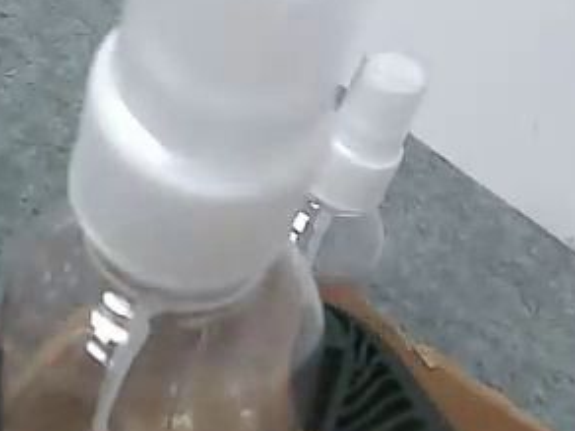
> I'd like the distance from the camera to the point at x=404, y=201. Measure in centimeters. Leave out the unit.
44.9
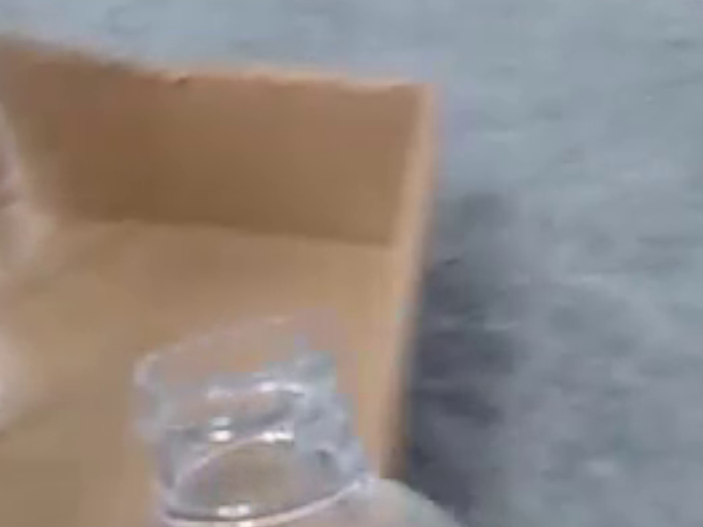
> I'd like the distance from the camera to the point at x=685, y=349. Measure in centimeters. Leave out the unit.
27.4
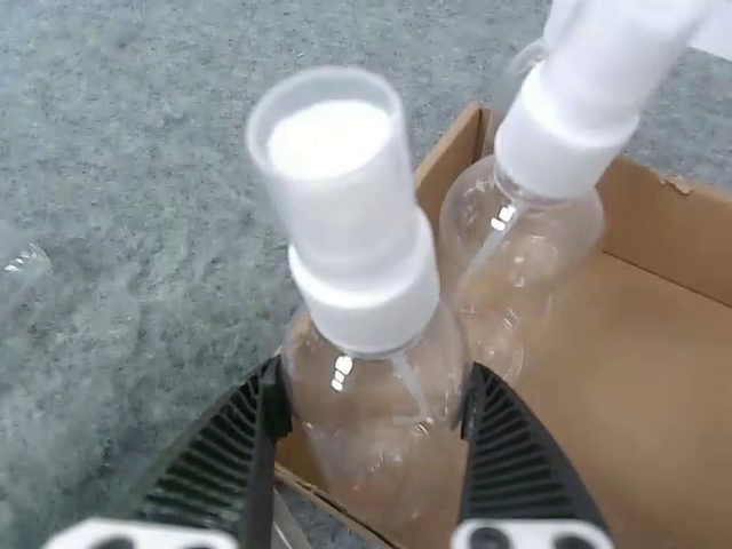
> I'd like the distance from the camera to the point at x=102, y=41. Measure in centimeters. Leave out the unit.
34.3
